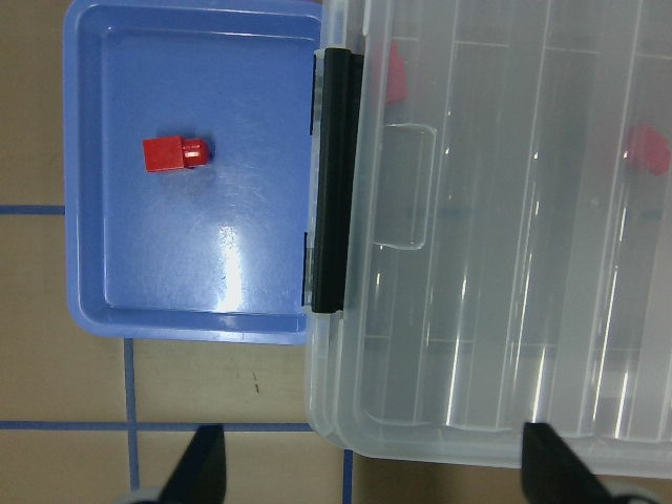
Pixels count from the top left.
The picture puts the surface at (x=91, y=364) at a depth of 52 cm.
The distance from the camera to the surface at (x=198, y=407) is 53 cm.
Seen from the camera, the surface at (x=292, y=86) lies at a depth of 49 cm.
The straight-line distance between the surface at (x=292, y=86) and the surface at (x=176, y=406) is 36 cm.
